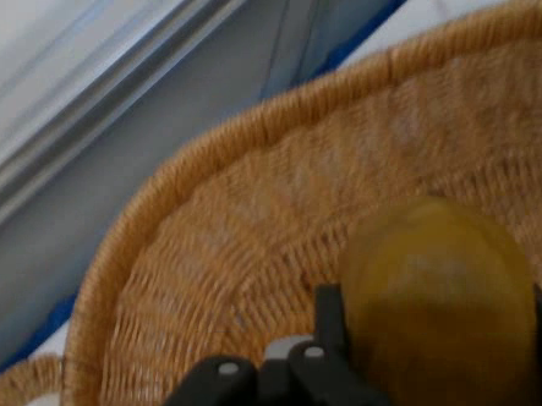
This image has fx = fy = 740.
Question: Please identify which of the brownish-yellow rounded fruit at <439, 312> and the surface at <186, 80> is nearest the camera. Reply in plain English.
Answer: The brownish-yellow rounded fruit at <439, 312> is closest.

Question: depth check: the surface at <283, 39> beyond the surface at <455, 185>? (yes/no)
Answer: Yes.

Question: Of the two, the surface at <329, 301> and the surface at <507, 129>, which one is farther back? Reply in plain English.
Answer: The surface at <507, 129> sits farther back.

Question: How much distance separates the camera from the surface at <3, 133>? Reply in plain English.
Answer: About 0.428 m.

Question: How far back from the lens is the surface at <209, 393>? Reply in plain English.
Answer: I'd say 0.125 m.

